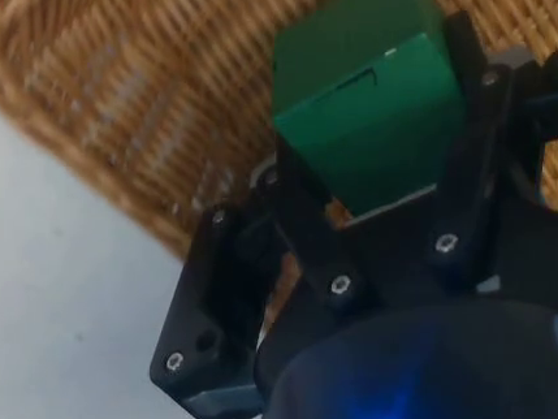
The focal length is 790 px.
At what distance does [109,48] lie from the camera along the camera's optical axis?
0.283 meters

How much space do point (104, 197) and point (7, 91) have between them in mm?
46

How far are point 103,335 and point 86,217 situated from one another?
7.8 cm

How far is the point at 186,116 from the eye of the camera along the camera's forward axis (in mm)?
293

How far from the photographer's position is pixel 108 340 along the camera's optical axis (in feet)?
1.319

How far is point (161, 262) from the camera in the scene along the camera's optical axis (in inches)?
14.54

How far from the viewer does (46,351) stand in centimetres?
40.5

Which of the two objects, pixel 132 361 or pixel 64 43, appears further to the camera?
pixel 132 361

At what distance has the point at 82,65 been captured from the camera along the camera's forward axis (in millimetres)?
271

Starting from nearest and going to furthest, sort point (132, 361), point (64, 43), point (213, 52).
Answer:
point (64, 43)
point (213, 52)
point (132, 361)

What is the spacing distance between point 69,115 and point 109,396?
8.56 inches

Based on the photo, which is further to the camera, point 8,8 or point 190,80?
point 190,80

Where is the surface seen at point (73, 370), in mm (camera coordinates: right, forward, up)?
(-107, 415, -84)

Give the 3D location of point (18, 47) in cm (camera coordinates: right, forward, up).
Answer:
(-8.1, 24.6, 5.1)

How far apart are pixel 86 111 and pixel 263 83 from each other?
0.231 ft

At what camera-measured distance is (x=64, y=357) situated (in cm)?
40.8

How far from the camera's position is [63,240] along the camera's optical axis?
14.05 inches

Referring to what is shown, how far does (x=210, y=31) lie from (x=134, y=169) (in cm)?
6.1

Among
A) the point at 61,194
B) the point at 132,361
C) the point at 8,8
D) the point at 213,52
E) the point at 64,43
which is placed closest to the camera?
the point at 8,8

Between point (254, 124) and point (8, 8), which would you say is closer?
point (8, 8)

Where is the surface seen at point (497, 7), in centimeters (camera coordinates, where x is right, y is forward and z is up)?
(7.9, 28.7, 7.3)

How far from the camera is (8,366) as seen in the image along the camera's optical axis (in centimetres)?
41.0

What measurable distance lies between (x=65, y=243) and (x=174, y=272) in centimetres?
5.2
